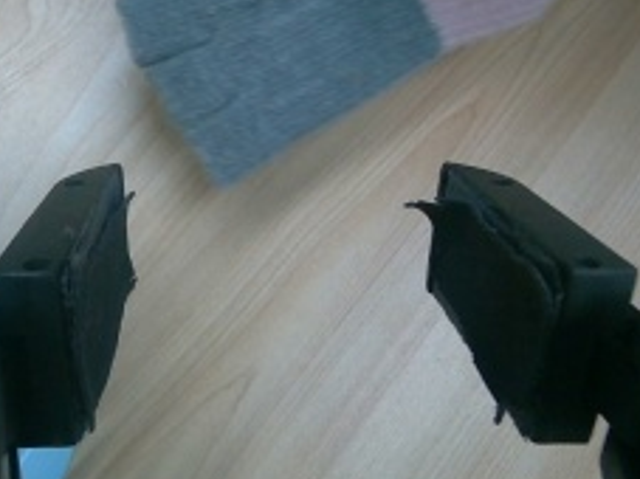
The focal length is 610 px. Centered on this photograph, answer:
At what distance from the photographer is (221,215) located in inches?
8.88

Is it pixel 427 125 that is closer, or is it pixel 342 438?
pixel 342 438

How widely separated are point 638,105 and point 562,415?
9.34 inches

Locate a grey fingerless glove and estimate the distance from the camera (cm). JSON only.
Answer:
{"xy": [277, 18], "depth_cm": 20.7}

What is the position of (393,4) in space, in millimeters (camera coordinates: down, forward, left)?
(-84, 221, -25)

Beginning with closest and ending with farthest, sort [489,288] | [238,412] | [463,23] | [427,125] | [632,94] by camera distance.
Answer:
[489,288] < [238,412] < [463,23] < [427,125] < [632,94]

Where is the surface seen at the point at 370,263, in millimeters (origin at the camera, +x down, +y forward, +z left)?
(9, 236, -18)

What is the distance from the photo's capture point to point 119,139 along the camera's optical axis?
0.729 ft

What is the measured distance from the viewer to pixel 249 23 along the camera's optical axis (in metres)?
0.20

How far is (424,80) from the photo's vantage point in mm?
259

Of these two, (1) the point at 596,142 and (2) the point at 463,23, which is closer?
(2) the point at 463,23

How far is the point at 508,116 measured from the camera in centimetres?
26.5

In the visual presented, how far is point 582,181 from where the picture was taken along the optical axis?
0.876 ft

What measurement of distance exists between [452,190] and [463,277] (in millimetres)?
16

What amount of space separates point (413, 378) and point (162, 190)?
0.378ft

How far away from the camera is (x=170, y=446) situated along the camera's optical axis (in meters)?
0.20

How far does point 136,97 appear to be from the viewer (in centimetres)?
22.7

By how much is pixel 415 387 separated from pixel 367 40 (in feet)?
0.41
